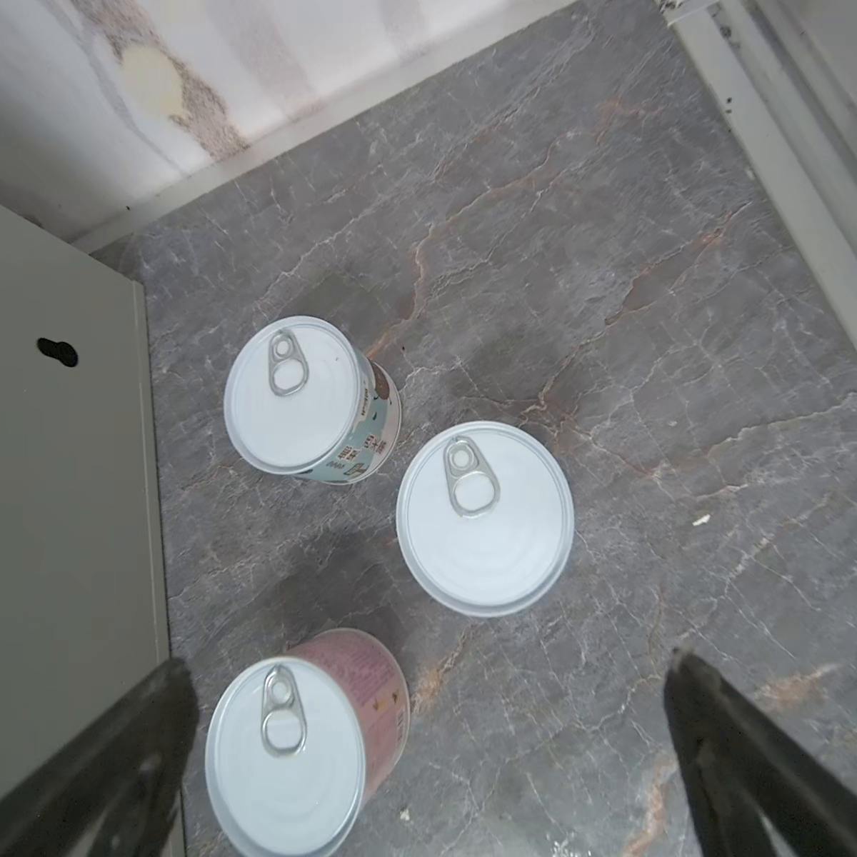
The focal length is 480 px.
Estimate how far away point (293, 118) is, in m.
0.381
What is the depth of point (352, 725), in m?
0.201
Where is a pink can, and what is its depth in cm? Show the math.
Pixel: (313, 712)
Endpoints: (227, 689), (375, 791)
Apparent size = sqrt((375 - 227)**2 + (791 - 689)**2) = 180 px
Physical size ~ 7.6 cm
Depth = focal length * physical size / apparent size = 480 * 7.6 / 180 = 20.3 cm
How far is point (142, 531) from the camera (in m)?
0.300
